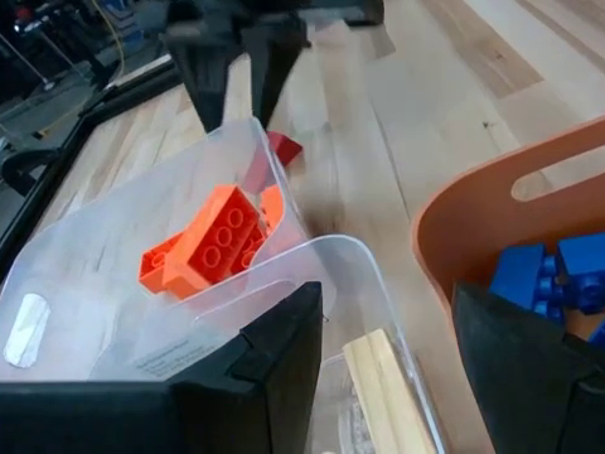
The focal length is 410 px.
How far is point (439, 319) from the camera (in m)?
0.22
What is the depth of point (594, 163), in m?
0.25
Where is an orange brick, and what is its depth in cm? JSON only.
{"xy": [153, 259], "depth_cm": 31.3}
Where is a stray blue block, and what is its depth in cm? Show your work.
Position in the image: (523, 283)
Endpoints: (498, 262), (562, 289)
Size in the image = √((562 - 498)² + (289 - 262)²) = 69 px
Real size ≈ 3.0 cm
Distance = focal length × real size / size in the image = 410 × 3.0 / 69 = 17.8 cm
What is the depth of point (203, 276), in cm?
24.6
